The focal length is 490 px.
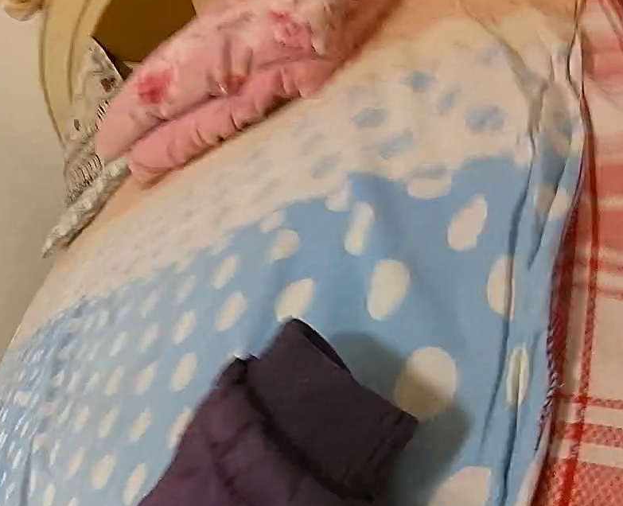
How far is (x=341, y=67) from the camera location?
463mm

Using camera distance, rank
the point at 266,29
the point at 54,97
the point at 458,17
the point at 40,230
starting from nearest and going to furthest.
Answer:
1. the point at 458,17
2. the point at 266,29
3. the point at 54,97
4. the point at 40,230

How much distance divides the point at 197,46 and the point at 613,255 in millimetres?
502

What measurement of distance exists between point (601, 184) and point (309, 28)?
334 mm

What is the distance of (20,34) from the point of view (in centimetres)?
126.8

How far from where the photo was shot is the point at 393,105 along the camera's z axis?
34.5 centimetres

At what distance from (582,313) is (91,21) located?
1.32 metres

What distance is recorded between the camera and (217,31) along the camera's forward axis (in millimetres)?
530

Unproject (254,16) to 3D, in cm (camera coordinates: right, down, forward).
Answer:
(-5.7, -26.9, 50.3)

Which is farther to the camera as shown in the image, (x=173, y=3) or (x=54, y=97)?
(x=54, y=97)

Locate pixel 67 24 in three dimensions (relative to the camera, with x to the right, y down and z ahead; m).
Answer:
(-0.626, -0.671, 1.126)

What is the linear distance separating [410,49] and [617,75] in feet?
0.63

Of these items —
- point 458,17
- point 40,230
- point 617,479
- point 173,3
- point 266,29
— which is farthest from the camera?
point 40,230

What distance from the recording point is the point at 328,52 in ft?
1.47

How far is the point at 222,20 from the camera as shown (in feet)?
1.75

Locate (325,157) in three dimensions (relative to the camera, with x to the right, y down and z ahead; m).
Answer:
(0.010, -0.072, 0.361)

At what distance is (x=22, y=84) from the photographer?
1490mm

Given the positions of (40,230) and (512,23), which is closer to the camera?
(512,23)

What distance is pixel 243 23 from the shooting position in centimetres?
51.0

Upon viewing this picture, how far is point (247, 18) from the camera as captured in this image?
50.8cm

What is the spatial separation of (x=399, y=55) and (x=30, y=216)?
83.70 inches

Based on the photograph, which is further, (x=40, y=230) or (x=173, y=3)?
(x=40, y=230)

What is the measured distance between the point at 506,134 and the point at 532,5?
19.1cm
